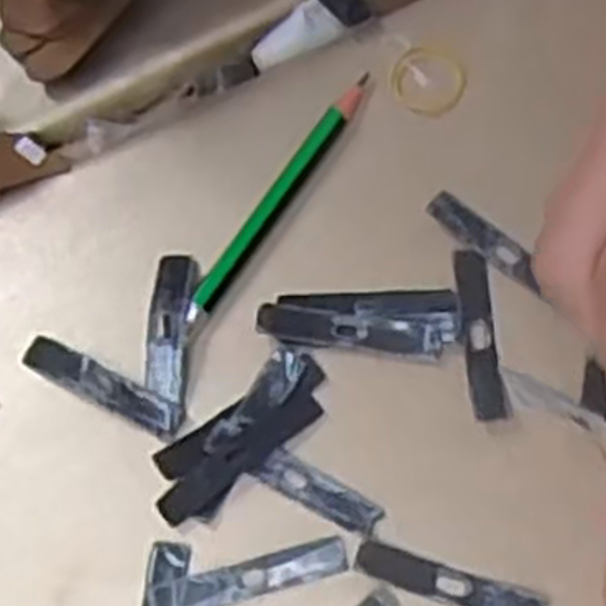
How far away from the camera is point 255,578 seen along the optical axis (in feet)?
0.992

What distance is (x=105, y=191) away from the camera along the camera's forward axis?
350 millimetres

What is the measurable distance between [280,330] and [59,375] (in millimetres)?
65

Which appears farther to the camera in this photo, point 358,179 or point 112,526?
point 358,179

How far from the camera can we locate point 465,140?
0.345 metres

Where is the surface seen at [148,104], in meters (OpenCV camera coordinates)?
(-0.049, -0.063, 0.368)

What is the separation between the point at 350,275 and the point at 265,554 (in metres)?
0.086

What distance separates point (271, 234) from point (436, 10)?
9.3 centimetres

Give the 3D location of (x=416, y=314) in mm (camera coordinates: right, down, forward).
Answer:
(33, 3, 324)

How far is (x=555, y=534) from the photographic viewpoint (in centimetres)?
30.0

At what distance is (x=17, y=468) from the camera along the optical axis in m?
0.323

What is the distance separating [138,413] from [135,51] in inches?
4.63

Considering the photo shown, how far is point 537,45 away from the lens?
352 mm

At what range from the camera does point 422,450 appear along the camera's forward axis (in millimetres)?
311

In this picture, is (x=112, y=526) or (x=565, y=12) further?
(x=565, y=12)

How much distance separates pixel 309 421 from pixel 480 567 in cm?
6.3

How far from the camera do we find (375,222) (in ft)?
1.113

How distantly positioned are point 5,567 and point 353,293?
12.6cm

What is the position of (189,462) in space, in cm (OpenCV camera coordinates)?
(-3.2, 4.5, 31.5)

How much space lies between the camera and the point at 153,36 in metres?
0.364

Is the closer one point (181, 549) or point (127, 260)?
point (181, 549)
